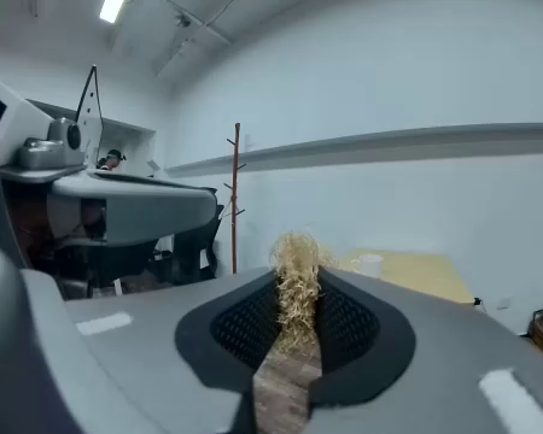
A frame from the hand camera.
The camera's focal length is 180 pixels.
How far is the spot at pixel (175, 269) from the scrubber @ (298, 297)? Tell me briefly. 151.0 centimeters
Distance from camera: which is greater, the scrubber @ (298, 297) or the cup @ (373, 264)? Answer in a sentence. The cup is more distant.
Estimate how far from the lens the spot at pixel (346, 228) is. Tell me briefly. 118.6 centimeters.
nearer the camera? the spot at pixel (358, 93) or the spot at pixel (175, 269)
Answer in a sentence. It's the spot at pixel (358, 93).
